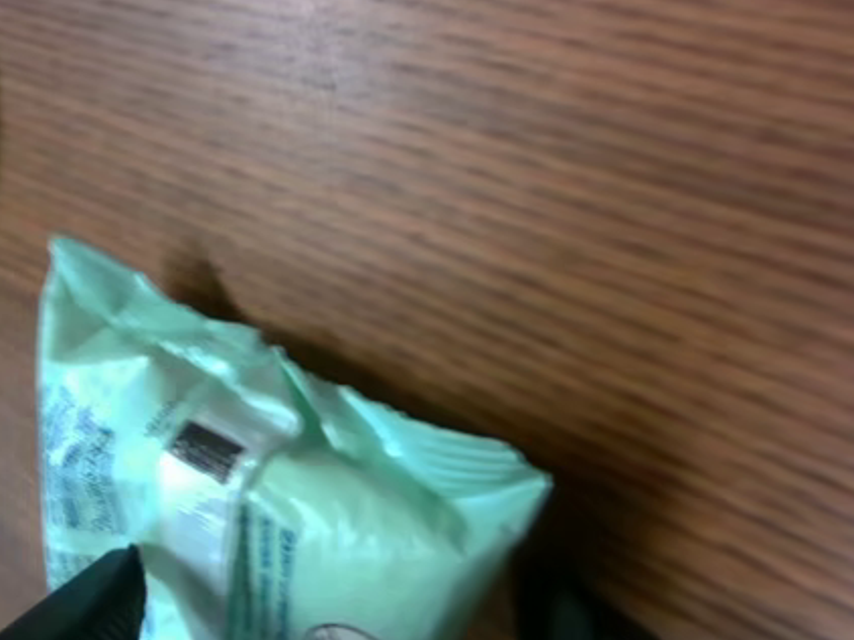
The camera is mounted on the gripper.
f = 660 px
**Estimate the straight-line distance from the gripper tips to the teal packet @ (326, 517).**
2.3 cm

